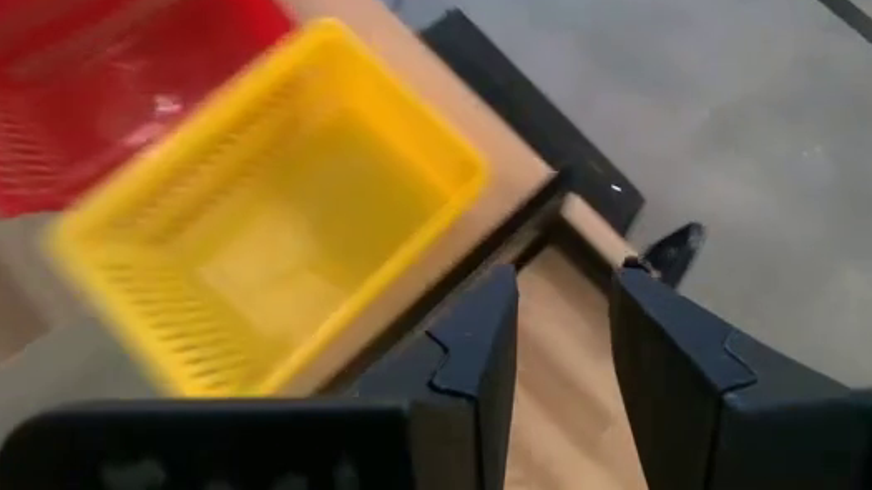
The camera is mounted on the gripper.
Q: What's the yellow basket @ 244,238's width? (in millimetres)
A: approx. 158 mm
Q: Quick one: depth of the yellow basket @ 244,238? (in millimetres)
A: approx. 281 mm
